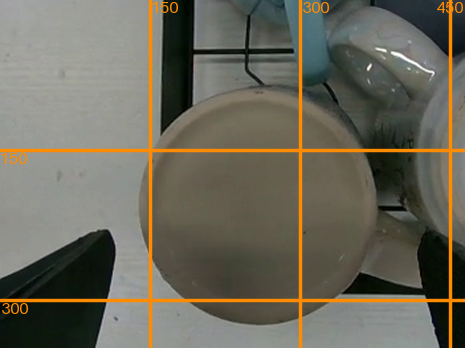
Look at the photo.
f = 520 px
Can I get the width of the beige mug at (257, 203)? The real width of the beige mug at (257, 203) is roughly 0.073 meters.
